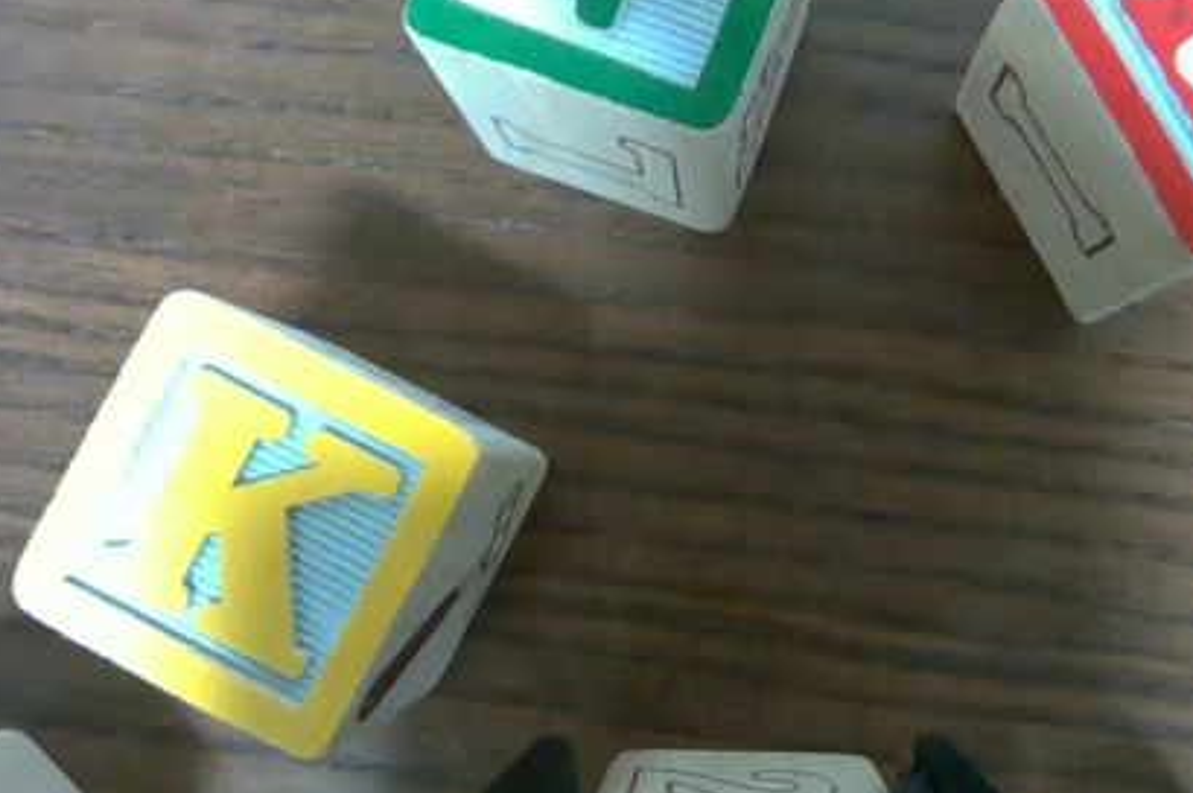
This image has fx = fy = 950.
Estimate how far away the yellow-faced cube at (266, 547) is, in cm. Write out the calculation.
Physical size ≈ 3.1 cm
Edges: (187, 701), (363, 362)
Apparent size = √((363 - 187)² + (701 - 362)²) = 382 px
Depth = focal length × physical size / apparent size = 950 × 3.1 / 382 = 7.7 cm
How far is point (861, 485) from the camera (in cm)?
10.9
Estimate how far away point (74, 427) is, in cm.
10.9
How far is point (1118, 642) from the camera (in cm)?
10.8
